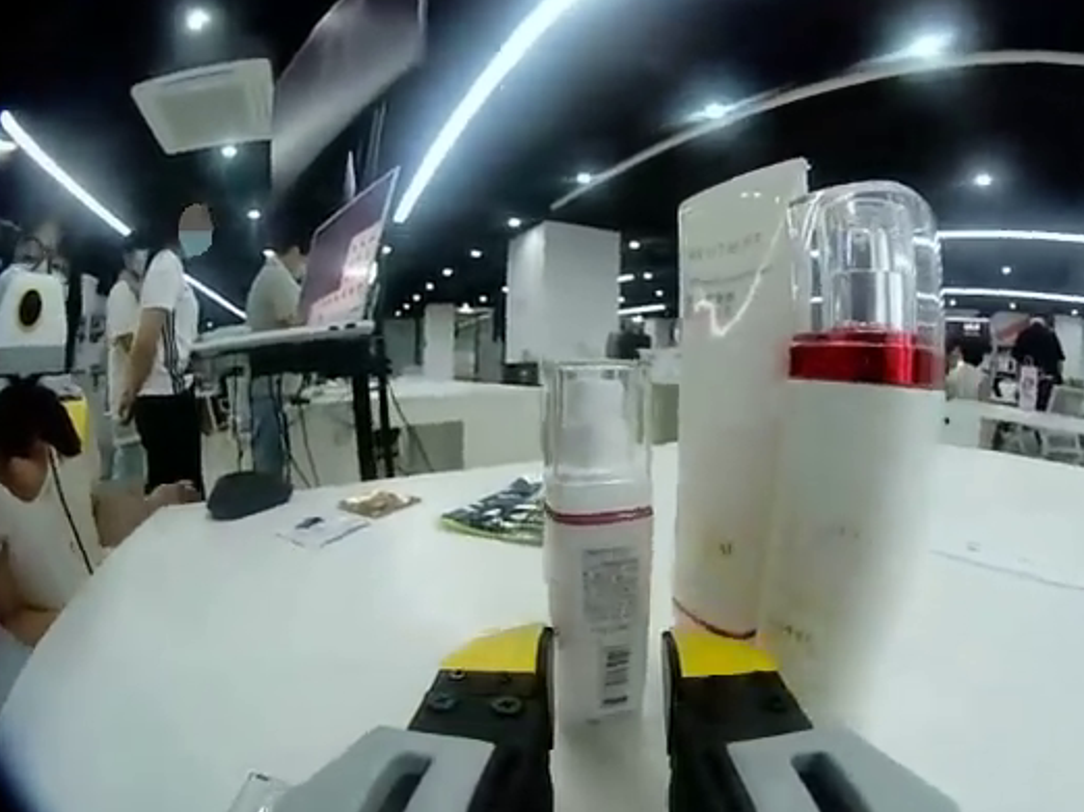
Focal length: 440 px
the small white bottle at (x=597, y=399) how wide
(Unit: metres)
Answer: ~0.028 metres.
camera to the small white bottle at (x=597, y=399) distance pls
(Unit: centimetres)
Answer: ~10.8 centimetres.
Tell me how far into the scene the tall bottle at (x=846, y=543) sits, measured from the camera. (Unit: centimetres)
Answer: ~8.9 centimetres.
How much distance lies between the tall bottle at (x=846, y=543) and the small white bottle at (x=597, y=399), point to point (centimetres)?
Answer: ~7.0 centimetres.
